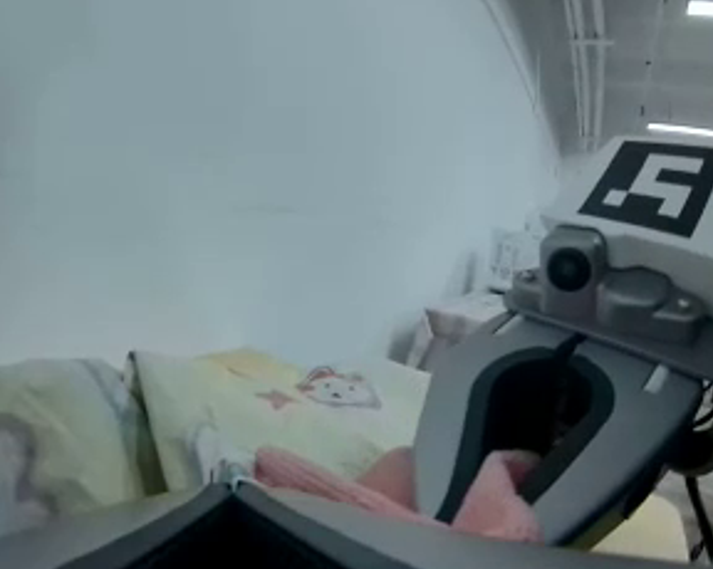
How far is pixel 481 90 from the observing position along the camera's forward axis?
5.165 feet

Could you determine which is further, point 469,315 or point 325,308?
point 469,315

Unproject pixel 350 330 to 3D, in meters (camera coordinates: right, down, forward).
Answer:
(-0.013, 0.109, 0.902)

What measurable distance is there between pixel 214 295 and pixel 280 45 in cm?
44.7

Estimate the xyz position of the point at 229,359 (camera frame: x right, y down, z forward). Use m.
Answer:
(-0.191, 0.117, 0.538)

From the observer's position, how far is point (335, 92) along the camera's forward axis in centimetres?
72.2

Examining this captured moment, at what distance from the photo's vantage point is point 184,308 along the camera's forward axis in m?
0.491

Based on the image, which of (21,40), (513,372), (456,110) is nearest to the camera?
(513,372)

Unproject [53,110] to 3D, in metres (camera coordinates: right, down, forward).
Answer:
(-0.313, -0.203, 0.294)

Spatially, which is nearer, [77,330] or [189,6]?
[77,330]

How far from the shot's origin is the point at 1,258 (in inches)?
10.58

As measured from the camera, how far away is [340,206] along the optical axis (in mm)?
785

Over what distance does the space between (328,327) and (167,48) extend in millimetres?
612

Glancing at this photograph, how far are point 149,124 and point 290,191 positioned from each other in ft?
0.944

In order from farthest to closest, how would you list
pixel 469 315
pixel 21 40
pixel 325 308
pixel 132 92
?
pixel 469 315, pixel 325 308, pixel 132 92, pixel 21 40

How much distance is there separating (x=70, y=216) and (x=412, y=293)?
981mm

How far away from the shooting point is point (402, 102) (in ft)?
3.190

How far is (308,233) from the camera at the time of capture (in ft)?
2.320

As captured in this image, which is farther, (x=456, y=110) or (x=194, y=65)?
(x=456, y=110)

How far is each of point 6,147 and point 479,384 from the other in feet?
1.479

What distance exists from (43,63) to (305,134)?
45.5 centimetres

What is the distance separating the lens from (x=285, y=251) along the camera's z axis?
2.174ft

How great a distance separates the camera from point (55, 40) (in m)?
0.280
